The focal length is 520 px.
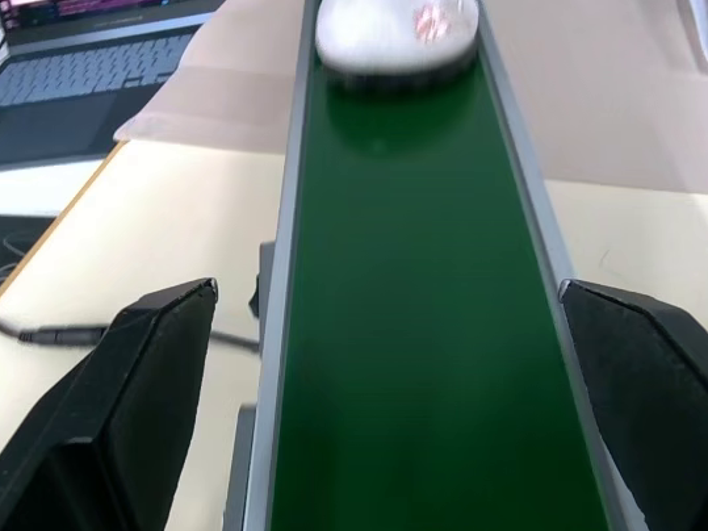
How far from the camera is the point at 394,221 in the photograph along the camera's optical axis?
159 millimetres

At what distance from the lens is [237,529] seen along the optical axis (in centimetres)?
11.7

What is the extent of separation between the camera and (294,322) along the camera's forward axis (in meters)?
0.14

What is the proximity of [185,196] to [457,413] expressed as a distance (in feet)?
0.80

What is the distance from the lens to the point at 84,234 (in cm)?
30.2

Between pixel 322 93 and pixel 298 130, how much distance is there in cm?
2.4

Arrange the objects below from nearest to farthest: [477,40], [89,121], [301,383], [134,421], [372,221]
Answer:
[134,421] < [301,383] < [372,221] < [477,40] < [89,121]

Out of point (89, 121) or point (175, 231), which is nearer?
point (175, 231)

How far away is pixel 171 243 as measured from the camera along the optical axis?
286mm

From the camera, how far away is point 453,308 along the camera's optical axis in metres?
0.14

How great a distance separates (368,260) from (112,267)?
0.19 meters

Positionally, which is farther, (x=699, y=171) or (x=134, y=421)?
(x=699, y=171)

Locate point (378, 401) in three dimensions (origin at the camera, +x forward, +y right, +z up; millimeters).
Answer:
(121, 6, -32)

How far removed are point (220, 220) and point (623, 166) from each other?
0.737 ft

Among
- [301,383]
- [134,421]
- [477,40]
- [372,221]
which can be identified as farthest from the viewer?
[477,40]

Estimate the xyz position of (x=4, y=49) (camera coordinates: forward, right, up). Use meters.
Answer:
(0.659, -0.454, 0.281)

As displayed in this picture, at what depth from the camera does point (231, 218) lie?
292mm

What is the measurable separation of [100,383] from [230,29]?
0.44 m

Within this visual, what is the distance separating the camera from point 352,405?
0.12m

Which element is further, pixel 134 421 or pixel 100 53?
pixel 100 53

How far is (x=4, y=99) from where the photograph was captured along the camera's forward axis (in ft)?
1.90

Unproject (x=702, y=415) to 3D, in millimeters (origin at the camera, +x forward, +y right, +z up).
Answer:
(66, 45, -19)

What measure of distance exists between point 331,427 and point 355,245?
2.22 inches
